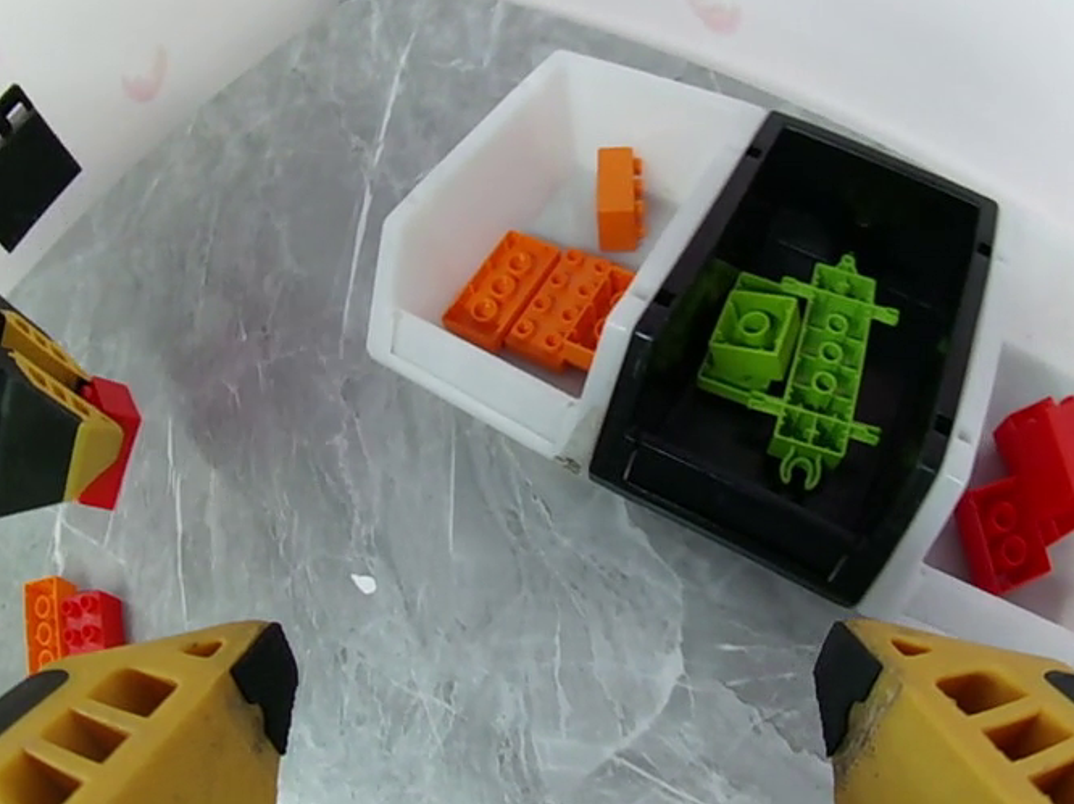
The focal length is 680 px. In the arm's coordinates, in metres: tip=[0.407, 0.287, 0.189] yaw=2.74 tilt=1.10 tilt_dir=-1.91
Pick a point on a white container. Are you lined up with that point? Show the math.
White container: at (1066, 324)
Spot straight below the gripper: (605, 718)
Error right in the picture ≈ 0.241 m
Error up in the picture ≈ 0.138 m
Picture right, in the arm's axes = (cos(yaw), sin(yaw)) = (cos(2.74), sin(2.74)) = (-0.920, 0.391)
Picture up, in the arm's axes = (-sin(yaw), cos(yaw)) = (-0.391, -0.920)
Move = error right × picture right + error up × picture up = 0.241 × (-0.920, 0.391) + 0.138 × (-0.391, -0.920) = (-0.276, -0.033) m
Goal = tip + move = (0.407, 0.287) + (-0.276, -0.033) = (0.131, 0.254) m
Length of the move = √((-0.276)² + (-0.033)²) = 0.278 m
Lined up (within 0.02 m)? 0.278 ≥ 0.02, so no
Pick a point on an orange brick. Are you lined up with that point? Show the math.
Orange brick: at (620, 186)
Spot straight below the gripper: (605, 718)
Error right in the picture ≈ 0.021 m
Error up in the picture ≈ 0.247 m
Picture right, in the arm's axes = (cos(yaw), sin(yaw)) = (cos(2.74), sin(2.74)) = (-0.920, 0.391)
Picture up, in the arm's axes = (-sin(yaw), cos(yaw)) = (-0.391, -0.920)
Move = error right × picture right + error up × picture up = 0.021 × (-0.920, 0.391) + 0.247 × (-0.391, -0.920) = (-0.116, -0.219) m
Goal = tip + move = (0.407, 0.287) + (-0.116, -0.219) = (0.291, 0.068) m
Length of the move = √((-0.116)² + (-0.219)²) = 0.248 m
Lined up (within 0.02 m)? 0.248 ≥ 0.02, so no
